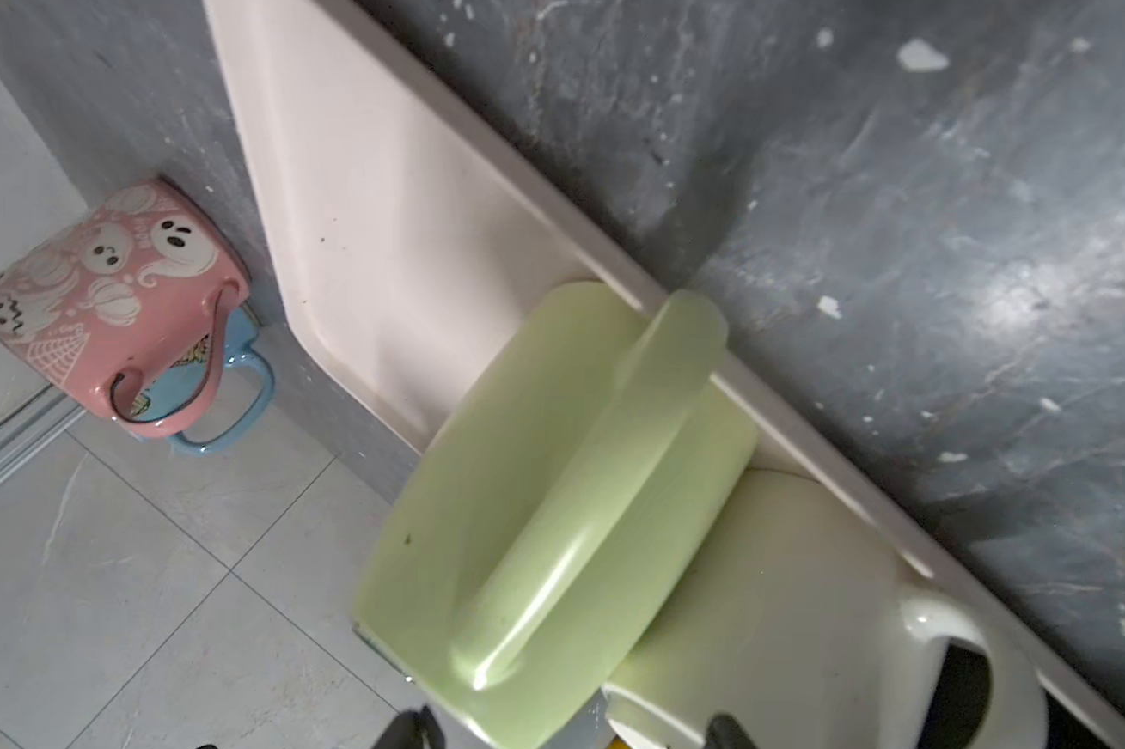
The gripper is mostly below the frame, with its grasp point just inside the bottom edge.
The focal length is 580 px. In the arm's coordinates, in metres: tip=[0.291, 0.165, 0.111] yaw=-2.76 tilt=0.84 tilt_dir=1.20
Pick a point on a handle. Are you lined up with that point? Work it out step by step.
Handle: pixel (665, 368)
Going straight down, the gripper lands at: (815, 322)
Error right in the image ≈ -0.018 m
Error up in the image ≈ 0.016 m (measured in the arm's xy plane; from this camera angle, the point appears below the landing spot)
Image right, in the arm's axes = (cos(yaw), sin(yaw)) = (cos(-2.76), sin(-2.76)) = (-0.928, -0.372)
Image up, in the arm's axes = (-sin(yaw), cos(yaw)) = (0.372, -0.928)
Move = error right * image right + error up * image up = -0.018 * (-0.928, -0.372) + 0.016 * (0.372, -0.928) = (0.023, -0.008) m
New position = tip + move = (0.291, 0.165) + (0.023, -0.008) = (0.314, 0.157) m
Distance to move = sqrt(0.023^2 + (-0.008)^2) = 0.024 m
Lined up (within 0.02 m)? 0.024 >= 0.02, so no
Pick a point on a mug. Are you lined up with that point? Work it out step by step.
Mug: pixel (115, 296)
Going straight down, the gripper lands at: (815, 322)
Error right in the image ≈ -0.321 m
Error up in the image ≈ -0.142 m (measured in the arm's xy plane; from this camera angle, the point appears above the landing spot)
Image right, in the arm's axes = (cos(yaw), sin(yaw)) = (cos(-2.76), sin(-2.76)) = (-0.928, -0.372)
Image up, in the arm's axes = (-sin(yaw), cos(yaw)) = (0.372, -0.928)
Move = error right * image right + error up * image up = -0.321 * (-0.928, -0.372) + (-0.142) * (0.372, -0.928) = (0.245, 0.251) m
New position = tip + move = (0.291, 0.165) + (0.245, 0.251) = (0.536, 0.416) m
Distance to move = sqrt(0.245^2 + 0.251^2) = 0.351 m
Lined up (within 0.02 m)? 0.351 >= 0.02, so no
